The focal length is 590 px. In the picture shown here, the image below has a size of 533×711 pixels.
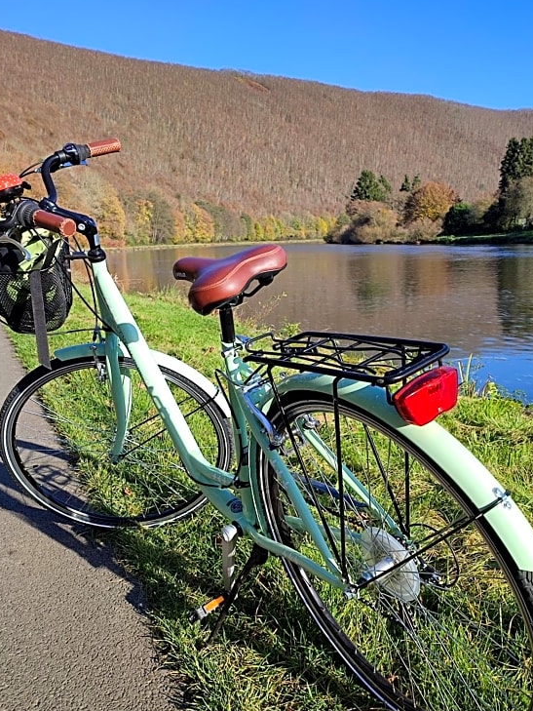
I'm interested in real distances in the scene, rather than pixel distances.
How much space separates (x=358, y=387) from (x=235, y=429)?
2.07 feet

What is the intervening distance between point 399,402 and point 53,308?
5.80ft

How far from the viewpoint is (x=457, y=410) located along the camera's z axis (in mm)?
4792

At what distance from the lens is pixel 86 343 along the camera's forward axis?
280 cm

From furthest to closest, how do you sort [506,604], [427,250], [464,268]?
[427,250]
[464,268]
[506,604]

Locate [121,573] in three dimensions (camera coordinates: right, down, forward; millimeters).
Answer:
(-619, 932, 2516)

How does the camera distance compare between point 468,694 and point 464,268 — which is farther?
point 464,268

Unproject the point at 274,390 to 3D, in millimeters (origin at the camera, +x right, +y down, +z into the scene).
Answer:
(24, 109, 1821)

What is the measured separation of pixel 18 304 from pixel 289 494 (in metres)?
1.52

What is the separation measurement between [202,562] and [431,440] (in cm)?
142

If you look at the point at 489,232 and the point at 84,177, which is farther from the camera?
the point at 84,177

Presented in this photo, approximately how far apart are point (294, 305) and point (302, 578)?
13.6 meters

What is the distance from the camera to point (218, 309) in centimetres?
190

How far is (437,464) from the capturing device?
4.71 ft

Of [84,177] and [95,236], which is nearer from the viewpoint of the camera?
[95,236]

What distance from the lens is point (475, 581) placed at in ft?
7.22

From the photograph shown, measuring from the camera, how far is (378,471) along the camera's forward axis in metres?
2.75

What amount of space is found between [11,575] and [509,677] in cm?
199

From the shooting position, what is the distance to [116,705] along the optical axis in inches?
72.0

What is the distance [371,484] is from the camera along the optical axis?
274 cm

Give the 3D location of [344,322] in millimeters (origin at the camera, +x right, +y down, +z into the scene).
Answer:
(1714, -727, 12915)

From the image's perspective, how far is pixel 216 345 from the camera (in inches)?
307

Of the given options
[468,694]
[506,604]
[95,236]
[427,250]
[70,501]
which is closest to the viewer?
[468,694]
